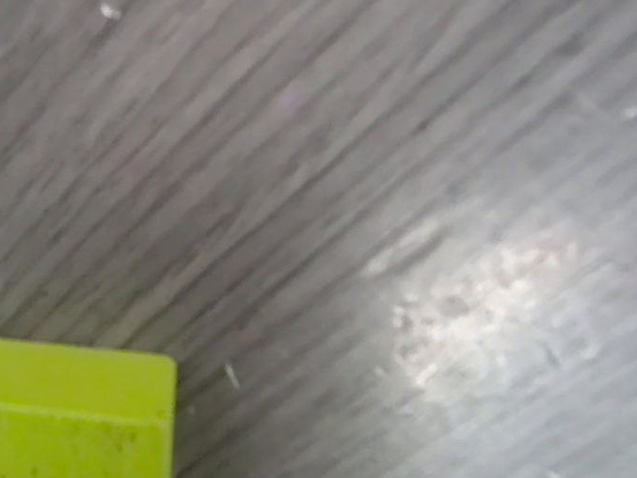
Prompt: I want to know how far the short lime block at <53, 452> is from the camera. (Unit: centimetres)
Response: 6.8 cm

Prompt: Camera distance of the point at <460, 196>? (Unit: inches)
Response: 3.2 in

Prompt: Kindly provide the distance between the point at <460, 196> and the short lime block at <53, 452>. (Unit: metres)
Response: 0.054 m

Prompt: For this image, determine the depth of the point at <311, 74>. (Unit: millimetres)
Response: 75 mm

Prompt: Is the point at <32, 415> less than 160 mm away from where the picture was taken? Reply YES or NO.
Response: YES

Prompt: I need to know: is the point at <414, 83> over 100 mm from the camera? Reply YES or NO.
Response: NO

